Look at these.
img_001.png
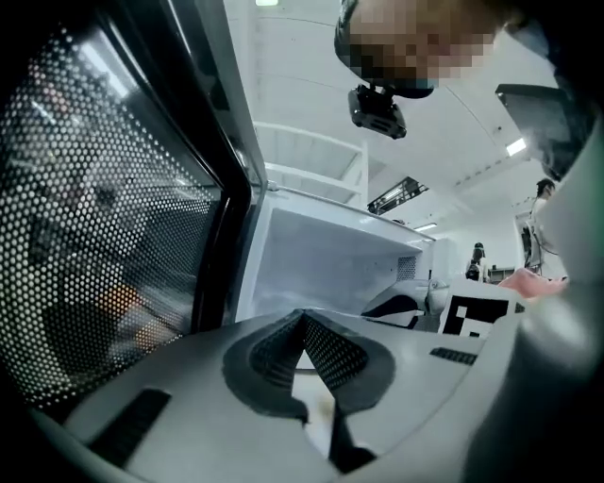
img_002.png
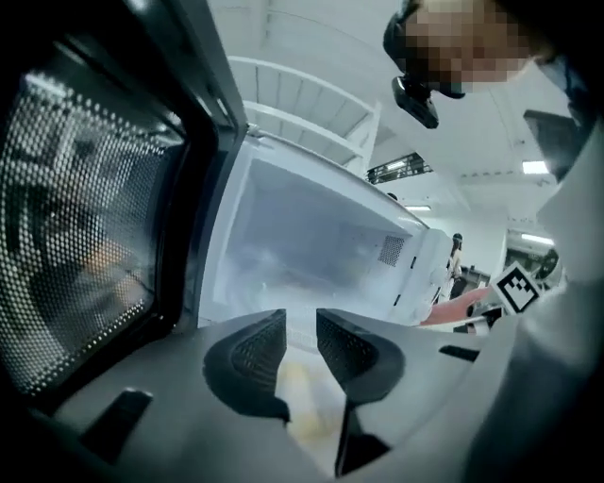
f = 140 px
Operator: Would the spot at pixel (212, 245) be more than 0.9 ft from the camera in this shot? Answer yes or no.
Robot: no
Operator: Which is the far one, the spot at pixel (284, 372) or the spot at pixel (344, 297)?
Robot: the spot at pixel (344, 297)
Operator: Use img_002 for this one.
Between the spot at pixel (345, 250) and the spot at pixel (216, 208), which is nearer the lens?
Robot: the spot at pixel (216, 208)
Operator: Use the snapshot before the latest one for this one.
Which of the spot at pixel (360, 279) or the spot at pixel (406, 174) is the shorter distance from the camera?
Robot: the spot at pixel (360, 279)
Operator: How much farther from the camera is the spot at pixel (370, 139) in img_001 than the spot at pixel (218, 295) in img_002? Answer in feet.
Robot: 5.2 ft
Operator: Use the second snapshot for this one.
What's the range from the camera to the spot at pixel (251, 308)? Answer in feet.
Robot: 0.6 ft
